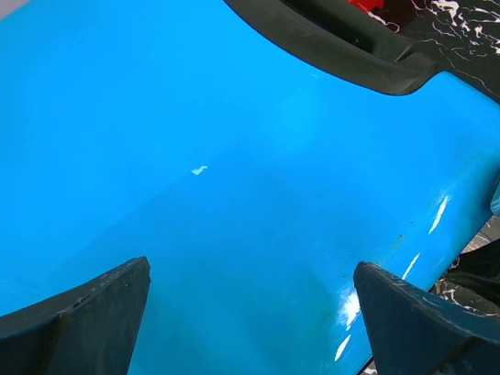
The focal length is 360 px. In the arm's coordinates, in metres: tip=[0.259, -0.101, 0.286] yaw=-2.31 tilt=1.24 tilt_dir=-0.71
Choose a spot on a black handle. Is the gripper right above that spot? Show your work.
Black handle: at (328, 34)
Where the gripper would land: (262, 290)
Offset right in the picture ≈ 0.047 m
Offset up in the picture ≈ 0.180 m
Picture right, in the arm's axes = (cos(yaw), sin(yaw)) = (cos(-2.31), sin(-2.31)) = (-0.674, -0.739)
Picture up, in the arm's axes = (-sin(yaw), cos(yaw)) = (0.739, -0.674)
Move = offset right × picture right + offset up × picture up = 0.047 × (-0.674, -0.739) + 0.180 × (0.739, -0.674) = (0.101, -0.156) m
Goal = tip + move = (0.259, -0.101) + (0.101, -0.156) = (0.360, -0.257) m
Length of the move = √(0.101² + (-0.156)²) = 0.186 m
Lined up (within 0.02 m)? 0.186 ≥ 0.02, so no
